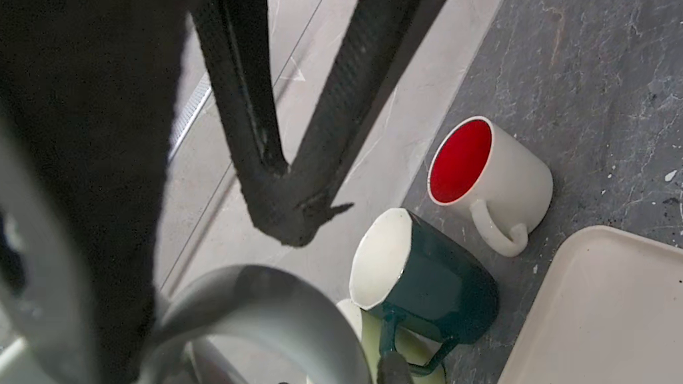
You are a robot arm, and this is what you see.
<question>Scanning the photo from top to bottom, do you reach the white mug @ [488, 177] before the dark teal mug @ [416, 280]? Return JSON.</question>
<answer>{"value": "yes"}</answer>
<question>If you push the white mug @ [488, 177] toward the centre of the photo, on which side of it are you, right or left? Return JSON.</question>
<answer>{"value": "right"}</answer>
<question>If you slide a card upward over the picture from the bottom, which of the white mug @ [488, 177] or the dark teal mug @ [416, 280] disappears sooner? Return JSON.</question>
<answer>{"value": "the dark teal mug"}</answer>
